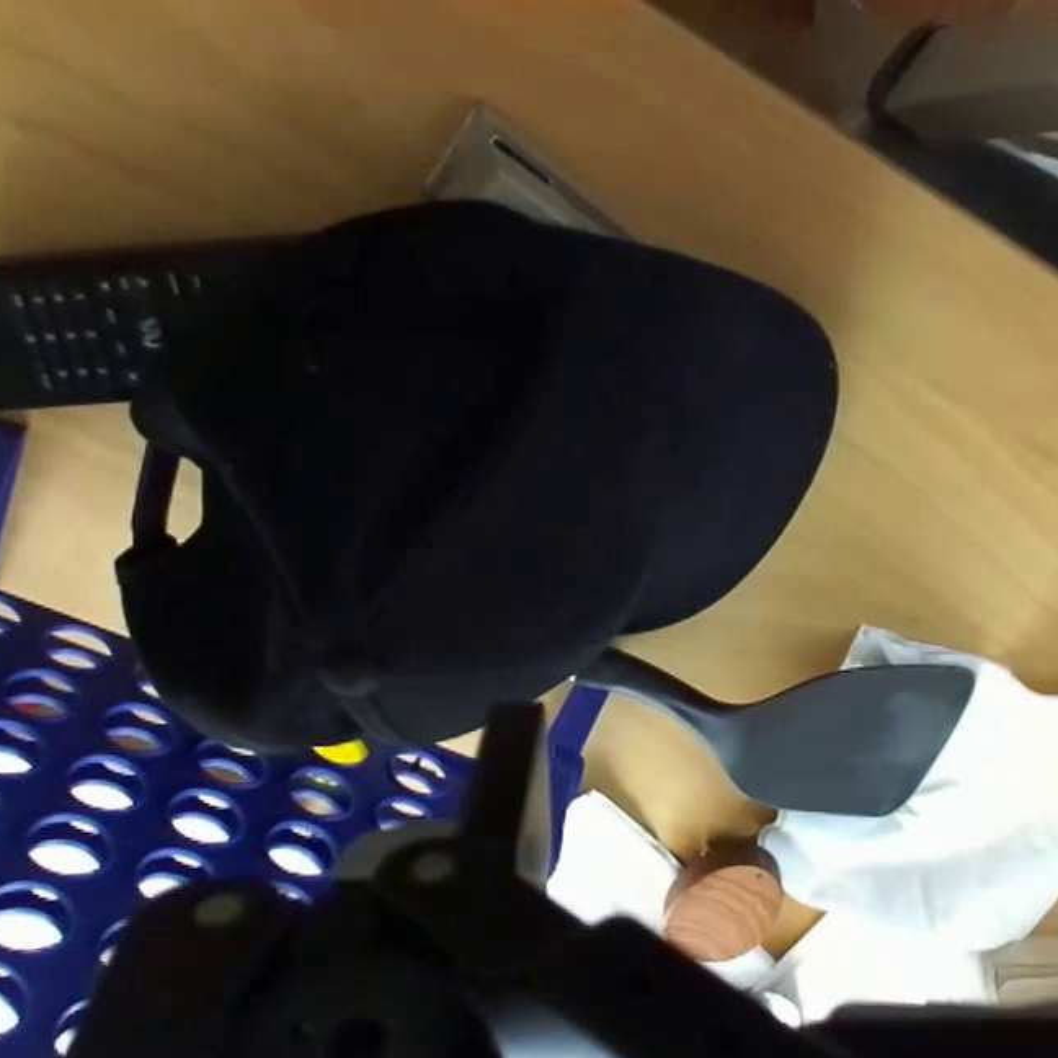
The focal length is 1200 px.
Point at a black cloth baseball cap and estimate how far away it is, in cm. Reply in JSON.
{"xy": [446, 440], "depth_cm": 34.2}
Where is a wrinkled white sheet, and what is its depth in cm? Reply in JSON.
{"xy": [1044, 768], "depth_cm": 56.9}
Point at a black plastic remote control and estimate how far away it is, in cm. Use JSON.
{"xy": [64, 350], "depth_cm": 45.1}
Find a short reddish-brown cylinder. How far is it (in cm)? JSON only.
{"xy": [724, 908], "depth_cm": 58.2}
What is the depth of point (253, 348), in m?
0.347
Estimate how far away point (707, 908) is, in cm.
58.2
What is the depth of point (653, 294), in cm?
40.4
